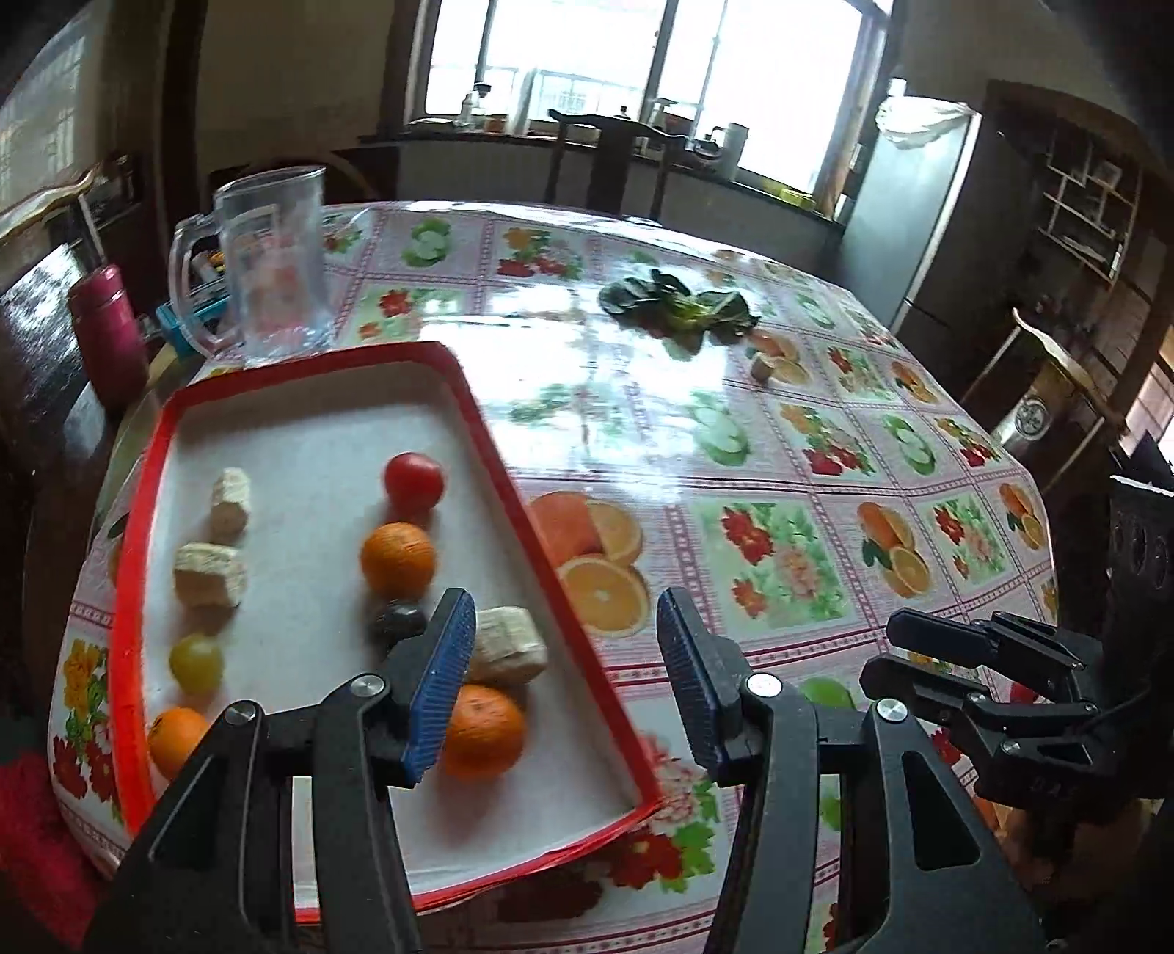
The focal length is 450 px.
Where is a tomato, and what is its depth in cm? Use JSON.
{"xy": [413, 478], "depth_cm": 21.4}
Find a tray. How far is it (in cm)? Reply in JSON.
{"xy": [315, 428], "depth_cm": 25.4}
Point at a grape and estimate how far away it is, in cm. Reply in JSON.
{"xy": [197, 660], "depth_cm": 13.0}
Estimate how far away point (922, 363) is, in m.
1.235
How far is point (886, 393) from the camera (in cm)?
44.0
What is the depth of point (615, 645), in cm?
19.9
